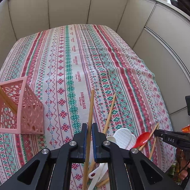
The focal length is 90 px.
### Estimate the distance between the camera and the tablecloth at [73, 63].
1. 193 cm 2. 99 cm 3. 51 cm 4. 26 cm
4

### From this vantage point, how far off is the loose chopstick at [110, 111]?
1. 11 cm 2. 21 cm
2

### At what distance from the camera does the red spoon at [142, 139] appear?
1. 70 cm 2. 36 cm 3. 10 cm 4. 19 cm
4

### Which is closer to where the photo was taken from, point [71, 35] or point [50, 89]?
1. point [71, 35] 2. point [50, 89]
2

### Tell which is farther away: point [98, 96] or point [22, 45].
1. point [98, 96] 2. point [22, 45]
2

### Give the depth of point [18, 144] relative to the camera.
1. 21 cm 2. 8 cm 3. 12 cm 4. 34 cm
3

### How far away does point [26, 111] sit from the point where this was shot?
1. 7 cm 2. 14 cm 3. 10 cm 4. 5 cm
3

